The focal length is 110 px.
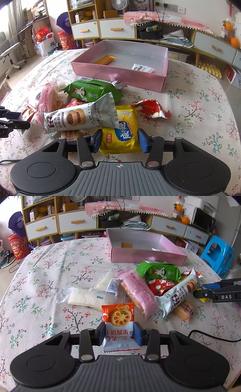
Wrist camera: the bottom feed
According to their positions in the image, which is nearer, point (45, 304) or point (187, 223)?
point (45, 304)

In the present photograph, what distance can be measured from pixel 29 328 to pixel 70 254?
25.4 cm

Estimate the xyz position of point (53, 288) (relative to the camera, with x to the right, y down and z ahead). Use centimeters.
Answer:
(-14.8, -2.3, 22.2)

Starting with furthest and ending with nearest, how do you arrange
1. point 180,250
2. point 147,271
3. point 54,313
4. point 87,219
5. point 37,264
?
point 87,219 > point 180,250 > point 37,264 > point 147,271 > point 54,313

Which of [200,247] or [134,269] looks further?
[200,247]

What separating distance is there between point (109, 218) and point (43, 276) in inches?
35.06

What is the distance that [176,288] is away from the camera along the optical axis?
0.185 metres

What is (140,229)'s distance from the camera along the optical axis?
947mm

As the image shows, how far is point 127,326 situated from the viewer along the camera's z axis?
0.147 meters

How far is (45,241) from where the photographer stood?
2.964 feet

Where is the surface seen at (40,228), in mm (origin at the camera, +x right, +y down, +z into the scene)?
(-772, -686, 736)

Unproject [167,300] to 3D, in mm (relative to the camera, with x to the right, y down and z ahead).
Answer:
(77, 3, 172)

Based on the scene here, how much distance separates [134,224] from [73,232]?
60.2cm

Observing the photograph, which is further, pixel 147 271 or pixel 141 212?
pixel 141 212

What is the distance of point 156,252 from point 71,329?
28.6 centimetres

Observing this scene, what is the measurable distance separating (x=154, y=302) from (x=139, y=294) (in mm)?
30

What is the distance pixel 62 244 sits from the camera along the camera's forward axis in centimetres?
37.2

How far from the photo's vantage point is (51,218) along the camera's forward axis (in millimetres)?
697

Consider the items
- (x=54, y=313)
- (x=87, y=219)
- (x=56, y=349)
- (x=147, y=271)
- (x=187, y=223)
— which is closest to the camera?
(x=56, y=349)

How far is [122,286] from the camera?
0.660 feet

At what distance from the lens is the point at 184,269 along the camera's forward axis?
1.093 ft

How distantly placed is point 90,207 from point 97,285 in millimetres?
987

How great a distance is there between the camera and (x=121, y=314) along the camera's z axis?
15.3 cm
